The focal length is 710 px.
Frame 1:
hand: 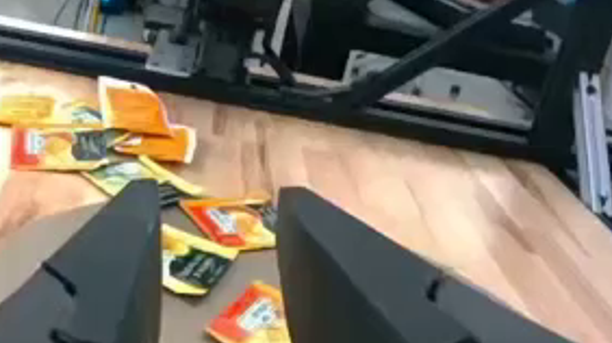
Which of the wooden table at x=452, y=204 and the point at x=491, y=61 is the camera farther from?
The point at x=491, y=61, it's more distant.
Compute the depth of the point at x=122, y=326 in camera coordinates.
Its depth is about 66 mm.
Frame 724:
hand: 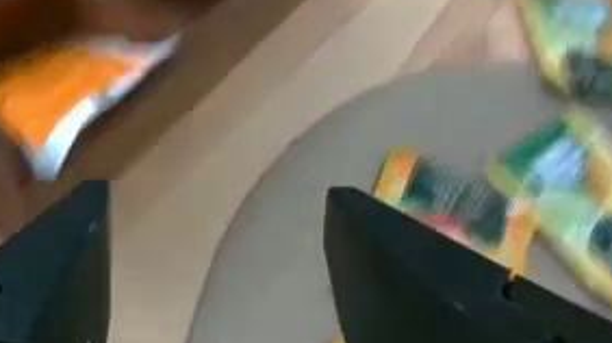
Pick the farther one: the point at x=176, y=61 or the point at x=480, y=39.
The point at x=480, y=39, by depth.
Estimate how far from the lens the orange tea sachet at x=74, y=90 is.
Roughly 238 mm.
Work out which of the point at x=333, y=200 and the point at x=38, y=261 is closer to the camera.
The point at x=38, y=261 is nearer.
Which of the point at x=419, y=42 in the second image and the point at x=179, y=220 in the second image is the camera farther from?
The point at x=419, y=42 in the second image, it's more distant.
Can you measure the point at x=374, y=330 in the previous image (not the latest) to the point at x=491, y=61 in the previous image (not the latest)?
Roughly 753 mm in a straight line.
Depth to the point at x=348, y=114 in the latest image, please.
About 327 mm from the camera.
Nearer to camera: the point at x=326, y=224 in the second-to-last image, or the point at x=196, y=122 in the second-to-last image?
The point at x=326, y=224 in the second-to-last image is closer to the camera.
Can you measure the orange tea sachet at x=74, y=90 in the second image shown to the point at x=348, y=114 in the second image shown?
Approximately 133 mm.
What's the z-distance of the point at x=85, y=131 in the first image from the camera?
It's roughly 519 mm from the lens.
